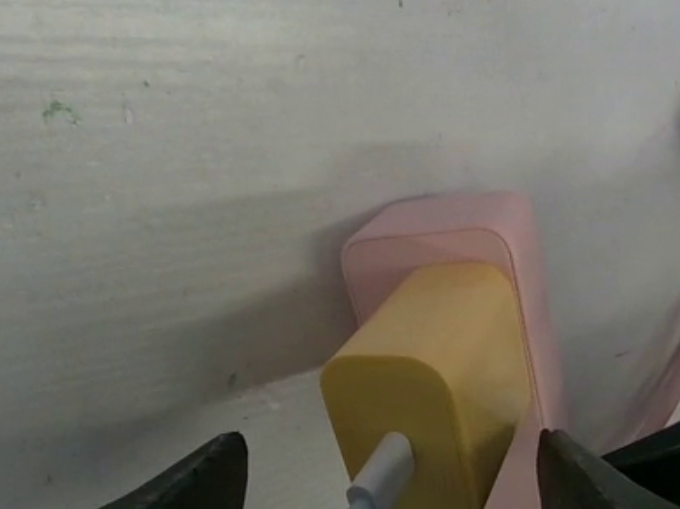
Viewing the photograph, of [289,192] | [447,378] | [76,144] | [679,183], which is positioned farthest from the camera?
[679,183]

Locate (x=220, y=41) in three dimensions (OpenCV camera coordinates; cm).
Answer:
(-2.5, -4.6, 15.7)

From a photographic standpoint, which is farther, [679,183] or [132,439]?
[679,183]

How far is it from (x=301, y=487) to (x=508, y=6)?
14.6cm

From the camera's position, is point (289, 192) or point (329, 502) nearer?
point (289, 192)

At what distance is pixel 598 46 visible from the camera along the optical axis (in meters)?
0.22

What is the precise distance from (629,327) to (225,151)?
0.554 ft

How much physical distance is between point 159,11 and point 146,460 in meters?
0.10

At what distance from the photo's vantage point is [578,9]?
0.687 ft

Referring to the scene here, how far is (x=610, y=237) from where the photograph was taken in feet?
0.77

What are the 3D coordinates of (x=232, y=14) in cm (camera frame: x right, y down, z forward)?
(-2.2, -5.1, 15.8)

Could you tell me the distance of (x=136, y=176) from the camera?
15.3cm

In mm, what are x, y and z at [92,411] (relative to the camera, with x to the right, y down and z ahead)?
(-54, 35, 155)

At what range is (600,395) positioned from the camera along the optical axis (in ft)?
0.81

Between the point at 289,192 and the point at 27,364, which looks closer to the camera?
the point at 27,364

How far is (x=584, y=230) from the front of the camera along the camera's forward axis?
0.744 feet

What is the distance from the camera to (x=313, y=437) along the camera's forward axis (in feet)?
0.61

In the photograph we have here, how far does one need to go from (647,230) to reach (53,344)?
20.0 cm

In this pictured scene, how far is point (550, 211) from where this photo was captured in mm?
217

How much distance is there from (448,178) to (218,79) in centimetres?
6.9

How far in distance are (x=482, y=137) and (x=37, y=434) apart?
0.14 m

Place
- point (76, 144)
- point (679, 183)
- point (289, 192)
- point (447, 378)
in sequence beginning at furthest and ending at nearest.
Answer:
1. point (679, 183)
2. point (289, 192)
3. point (76, 144)
4. point (447, 378)

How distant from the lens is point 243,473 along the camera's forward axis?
0.14 m
